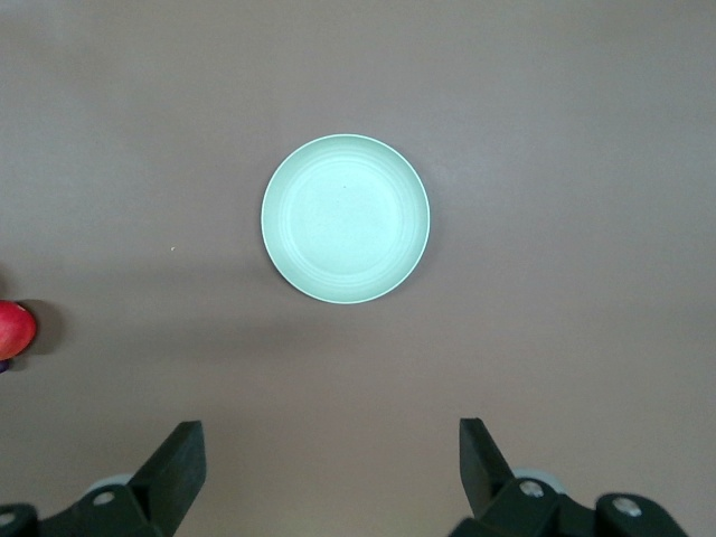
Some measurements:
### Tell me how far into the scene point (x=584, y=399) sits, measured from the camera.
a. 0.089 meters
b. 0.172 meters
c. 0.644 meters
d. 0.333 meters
c.

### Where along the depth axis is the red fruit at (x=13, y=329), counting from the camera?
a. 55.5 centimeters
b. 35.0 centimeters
a.

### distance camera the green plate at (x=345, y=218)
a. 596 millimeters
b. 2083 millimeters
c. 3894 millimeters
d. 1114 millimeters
a.

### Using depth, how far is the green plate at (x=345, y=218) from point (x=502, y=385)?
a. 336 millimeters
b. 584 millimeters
a.

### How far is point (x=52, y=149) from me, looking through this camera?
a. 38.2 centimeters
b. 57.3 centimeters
b.

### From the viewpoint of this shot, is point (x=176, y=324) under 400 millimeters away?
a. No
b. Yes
a.

